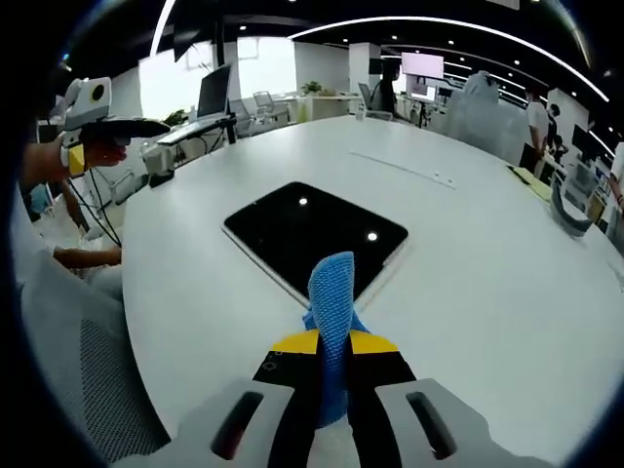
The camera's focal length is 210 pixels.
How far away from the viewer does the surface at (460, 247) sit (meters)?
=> Approximately 0.238 m.
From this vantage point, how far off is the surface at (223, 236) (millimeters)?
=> Approximately 271 mm.
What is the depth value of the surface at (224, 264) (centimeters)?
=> Approximately 23.1 cm.
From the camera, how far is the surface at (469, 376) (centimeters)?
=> Approximately 11.7 cm.
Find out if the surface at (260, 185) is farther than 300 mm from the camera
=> Yes.
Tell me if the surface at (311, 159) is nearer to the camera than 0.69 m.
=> Yes.
